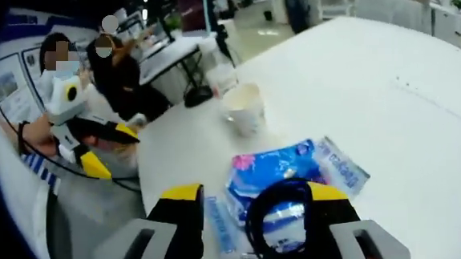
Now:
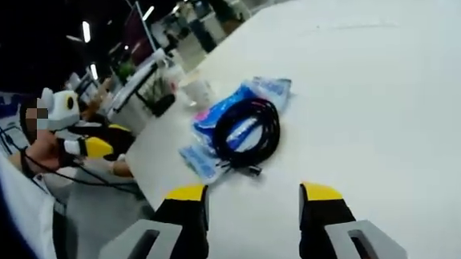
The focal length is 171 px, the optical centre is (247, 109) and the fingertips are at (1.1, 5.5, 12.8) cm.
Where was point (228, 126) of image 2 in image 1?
[271, 204]
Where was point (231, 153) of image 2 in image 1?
[263, 247]
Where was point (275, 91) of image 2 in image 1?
[346, 179]
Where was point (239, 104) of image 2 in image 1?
[290, 184]
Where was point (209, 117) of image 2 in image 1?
[251, 172]
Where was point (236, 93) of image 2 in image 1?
[297, 150]
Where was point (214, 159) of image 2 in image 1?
[240, 231]
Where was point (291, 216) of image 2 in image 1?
out of view
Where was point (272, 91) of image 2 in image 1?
[343, 176]
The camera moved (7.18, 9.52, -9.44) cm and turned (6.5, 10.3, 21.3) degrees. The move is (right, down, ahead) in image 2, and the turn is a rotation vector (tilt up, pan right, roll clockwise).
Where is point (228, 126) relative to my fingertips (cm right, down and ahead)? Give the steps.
In image 1: (271, 204)
Lens distortion: too large to triangulate
Depth ≈ 27.0 cm
Right of the camera = (x − centre x) × depth ÷ focal length = (228 − 247) × 27.0 ÷ 171 = -3.0 cm
Down from the camera = (y − centre y) × depth ÷ focal length = (126 − 109) × 27.0 ÷ 171 = 2.7 cm
From the fingertips = (right, down, depth) − fingertips = (-3.0, 2.7, 27.0) − (1.1, 5.5, 12.8) = (-4.1, -2.8, 14.2) cm
Between the fingers? no
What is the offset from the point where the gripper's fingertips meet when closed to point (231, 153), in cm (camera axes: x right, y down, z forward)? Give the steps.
In image 1: (263, 247)
Lens distortion: too large to triangulate
Depth ≈ 22.7 cm
Right of the camera ≈ -2.2 cm
Down from the camera ≈ 6.0 cm
From the fingertips = (right, down, depth) − fingertips = (-2.2, 6.0, 22.7) − (1.1, 5.5, 12.8) = (-3.3, 0.5, 9.9) cm
Between the fingers? no
